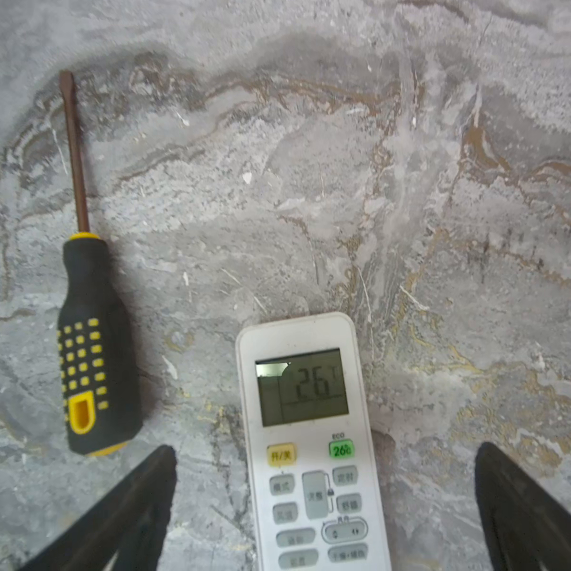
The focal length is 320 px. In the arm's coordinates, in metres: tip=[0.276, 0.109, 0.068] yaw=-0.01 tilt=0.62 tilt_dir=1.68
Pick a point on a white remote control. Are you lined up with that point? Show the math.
White remote control: pixel (316, 494)
Going straight down, the gripper lands at: (328, 419)
Gap right in the image ≈ -0.005 m
Gap up in the image ≈ -0.029 m
Image right, in the arm's axes = (cos(yaw), sin(yaw)) = (cos(-0.01), sin(-0.01)) = (1.000, -0.010)
Image up, in the arm's axes = (-sin(yaw), cos(yaw)) = (0.010, 1.000)
Move = gap right · image right + gap up · image up = -0.005 · (1.000, -0.010) + (-0.029) · (0.010, 1.000) = (-0.005, -0.029) m
Target = tip + move = (0.276, 0.109) + (-0.005, -0.029) = (0.271, 0.080) m
Length of the move = √((-0.005)² + (-0.029)²) = 0.029 m
Lined up (within 0.02 m)? 0.029 ≥ 0.02, so no
